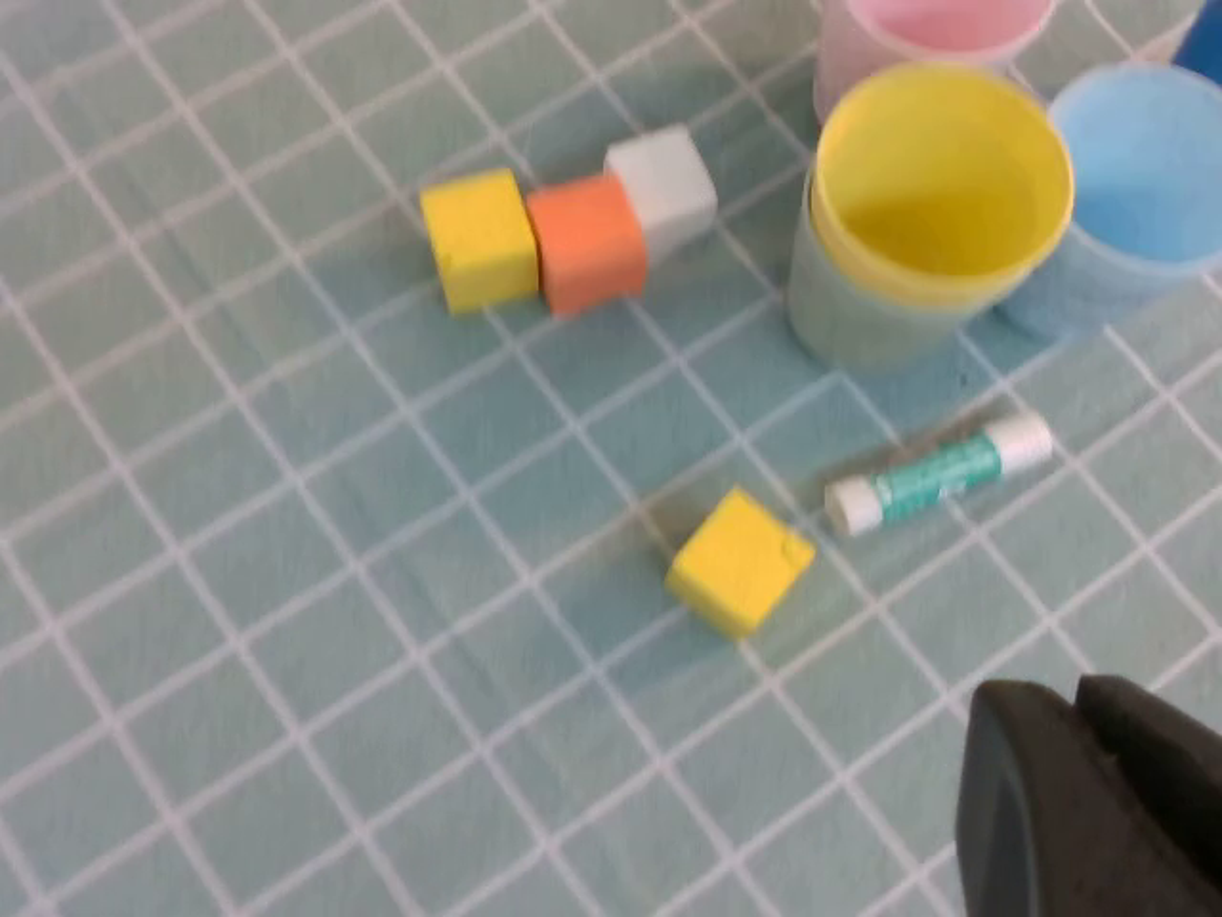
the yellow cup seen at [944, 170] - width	76 mm
